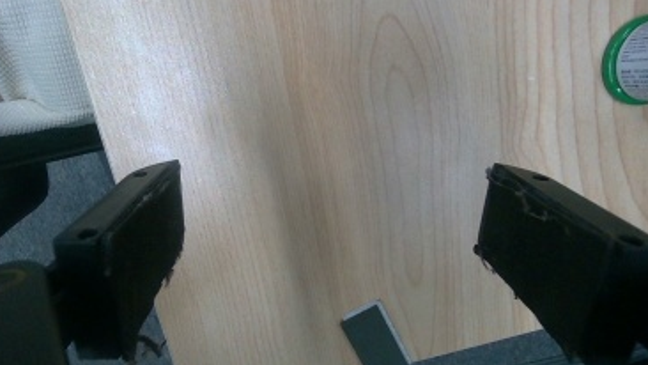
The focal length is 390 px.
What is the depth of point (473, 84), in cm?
16.9
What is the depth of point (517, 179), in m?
0.085
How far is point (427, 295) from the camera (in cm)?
18.9
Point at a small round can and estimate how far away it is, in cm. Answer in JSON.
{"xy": [636, 54], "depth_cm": 16.0}
